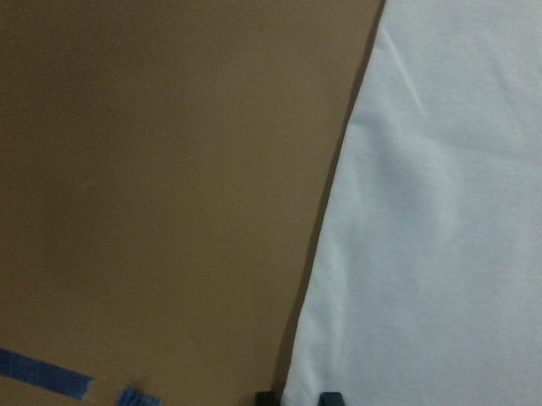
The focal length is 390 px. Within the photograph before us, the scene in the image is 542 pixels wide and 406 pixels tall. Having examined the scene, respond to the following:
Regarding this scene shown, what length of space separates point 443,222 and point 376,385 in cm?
7.1

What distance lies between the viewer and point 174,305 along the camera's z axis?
15.9cm

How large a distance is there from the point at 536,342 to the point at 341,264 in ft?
0.275

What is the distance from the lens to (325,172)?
161 mm

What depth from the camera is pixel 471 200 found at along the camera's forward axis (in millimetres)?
160

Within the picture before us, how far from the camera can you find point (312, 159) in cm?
16.1

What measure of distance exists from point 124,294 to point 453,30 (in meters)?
0.174

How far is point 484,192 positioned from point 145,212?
13.9 cm

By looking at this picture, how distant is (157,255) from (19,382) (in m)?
0.076

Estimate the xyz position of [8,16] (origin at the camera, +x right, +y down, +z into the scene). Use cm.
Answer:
(-11.1, -8.0, 16.5)

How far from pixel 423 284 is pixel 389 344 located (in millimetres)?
28

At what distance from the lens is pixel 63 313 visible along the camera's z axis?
0.160m

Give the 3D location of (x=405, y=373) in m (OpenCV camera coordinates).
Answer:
(0.054, 0.067, 0.157)

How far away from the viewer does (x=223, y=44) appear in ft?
0.537

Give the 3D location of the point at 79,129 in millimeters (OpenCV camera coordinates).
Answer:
(-79, -31, 163)

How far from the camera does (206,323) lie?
0.159 meters

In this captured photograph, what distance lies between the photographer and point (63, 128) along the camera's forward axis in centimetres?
16.3

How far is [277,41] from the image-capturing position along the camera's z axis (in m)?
0.163
